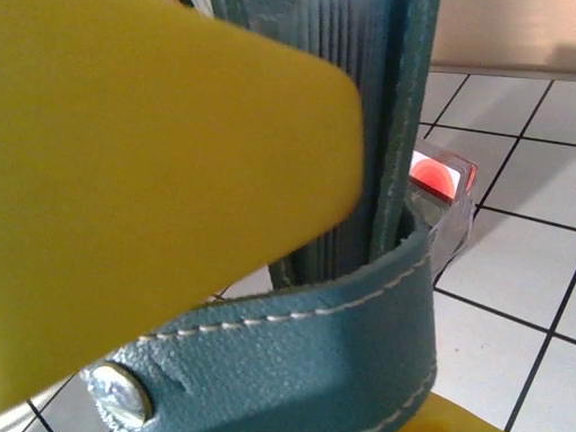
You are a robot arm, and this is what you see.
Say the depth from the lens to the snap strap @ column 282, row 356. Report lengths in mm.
Around 52 mm
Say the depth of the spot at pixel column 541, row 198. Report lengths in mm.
Around 399 mm
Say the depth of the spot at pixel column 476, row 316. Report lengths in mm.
Around 352 mm
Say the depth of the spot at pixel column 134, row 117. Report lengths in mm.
Around 37 mm
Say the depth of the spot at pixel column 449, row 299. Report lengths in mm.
Around 371 mm
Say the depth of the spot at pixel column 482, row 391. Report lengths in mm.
Around 313 mm
